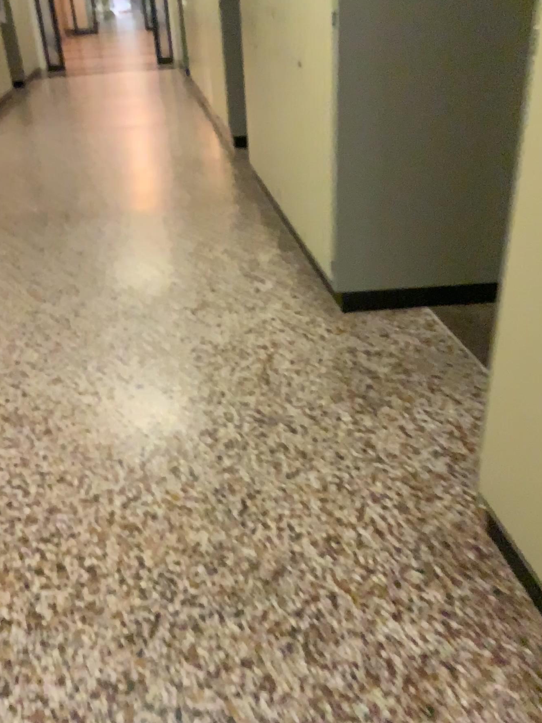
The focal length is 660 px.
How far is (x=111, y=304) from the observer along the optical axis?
10.2 ft

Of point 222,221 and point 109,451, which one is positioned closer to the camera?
point 109,451

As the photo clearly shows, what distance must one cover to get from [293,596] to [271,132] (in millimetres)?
2905

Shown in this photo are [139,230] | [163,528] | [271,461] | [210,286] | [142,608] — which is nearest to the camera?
[142,608]

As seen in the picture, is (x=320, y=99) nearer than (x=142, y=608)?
No

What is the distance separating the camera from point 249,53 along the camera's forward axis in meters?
4.17

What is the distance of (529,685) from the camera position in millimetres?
1344

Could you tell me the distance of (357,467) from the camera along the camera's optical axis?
1.97 m

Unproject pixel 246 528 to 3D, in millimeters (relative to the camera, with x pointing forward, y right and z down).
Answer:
(1777, -65, 448)

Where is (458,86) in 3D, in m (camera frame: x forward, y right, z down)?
(2.42, 0.70, -1.02)

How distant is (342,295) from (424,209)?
49 centimetres

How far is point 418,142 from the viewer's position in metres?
2.51

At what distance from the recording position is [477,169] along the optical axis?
2.58m

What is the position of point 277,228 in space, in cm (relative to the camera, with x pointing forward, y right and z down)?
(389, 4, -79)

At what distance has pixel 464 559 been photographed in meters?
1.64

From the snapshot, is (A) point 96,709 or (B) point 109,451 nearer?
(A) point 96,709

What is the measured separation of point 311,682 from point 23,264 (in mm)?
2967

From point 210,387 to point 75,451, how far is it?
1.76 feet

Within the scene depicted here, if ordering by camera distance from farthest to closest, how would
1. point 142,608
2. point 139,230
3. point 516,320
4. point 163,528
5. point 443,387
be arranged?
1. point 139,230
2. point 443,387
3. point 163,528
4. point 142,608
5. point 516,320

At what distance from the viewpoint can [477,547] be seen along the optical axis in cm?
167

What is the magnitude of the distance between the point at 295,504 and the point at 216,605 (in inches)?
15.2

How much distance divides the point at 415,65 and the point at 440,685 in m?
2.03

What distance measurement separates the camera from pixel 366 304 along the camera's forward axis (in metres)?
2.87
